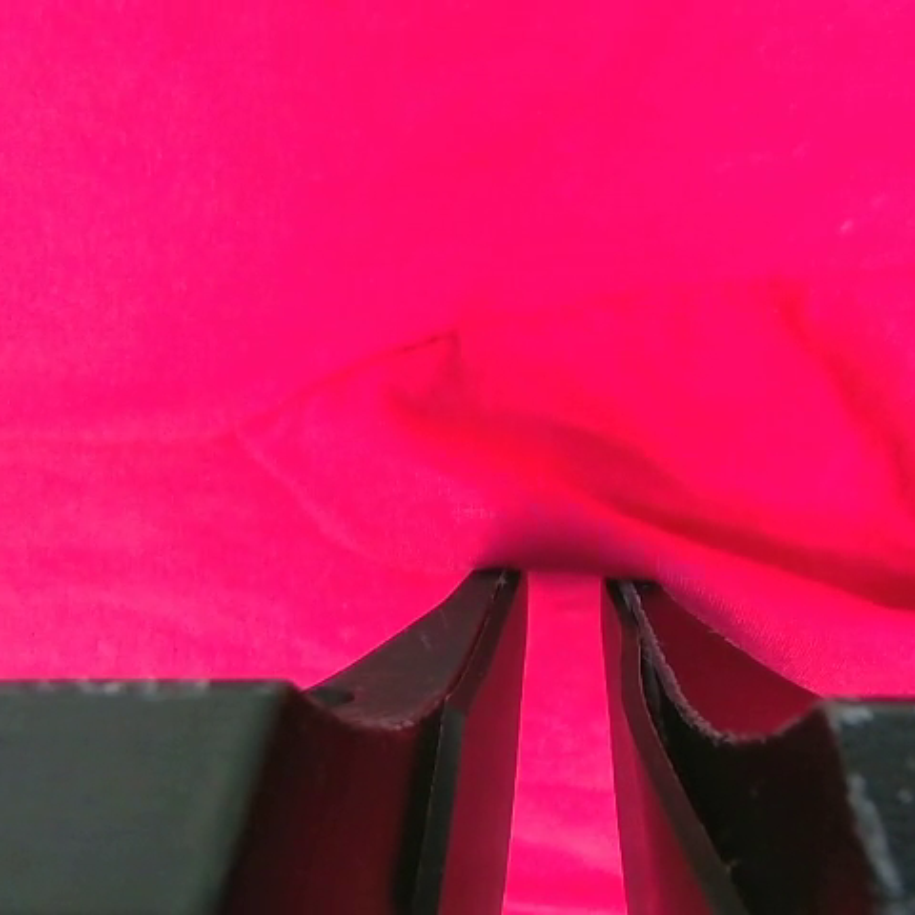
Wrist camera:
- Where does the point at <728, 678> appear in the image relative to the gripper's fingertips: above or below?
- The point at <728, 678> appears below the gripper's fingertips in the image.
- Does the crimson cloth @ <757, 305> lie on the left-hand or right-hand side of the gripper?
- I'm going with right.
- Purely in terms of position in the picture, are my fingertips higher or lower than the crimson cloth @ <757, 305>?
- In the picture, the fingertips appear lower than the crimson cloth @ <757, 305>.
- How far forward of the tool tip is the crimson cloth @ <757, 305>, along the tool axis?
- Around 23 millimeters to go.
